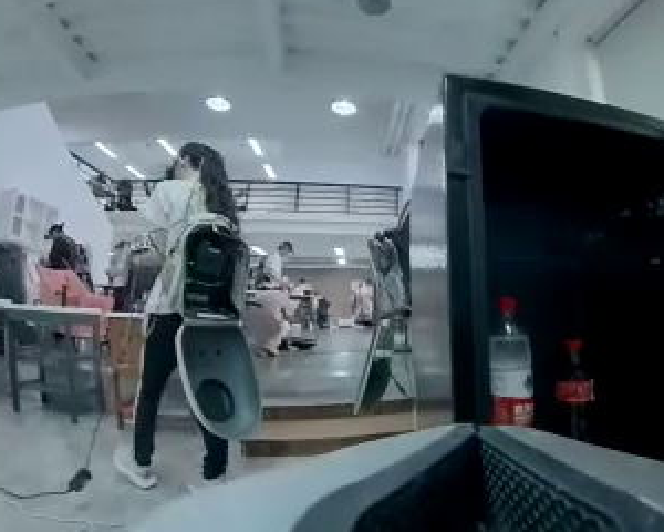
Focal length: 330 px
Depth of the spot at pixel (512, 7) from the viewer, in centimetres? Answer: 172.4
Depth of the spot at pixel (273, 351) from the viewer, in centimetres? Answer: 394.5
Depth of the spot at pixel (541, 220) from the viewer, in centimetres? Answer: 39.3
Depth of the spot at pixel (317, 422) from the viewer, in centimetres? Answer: 203.8
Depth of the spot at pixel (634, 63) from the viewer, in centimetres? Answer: 113.3
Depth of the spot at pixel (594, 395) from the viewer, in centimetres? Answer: 35.0
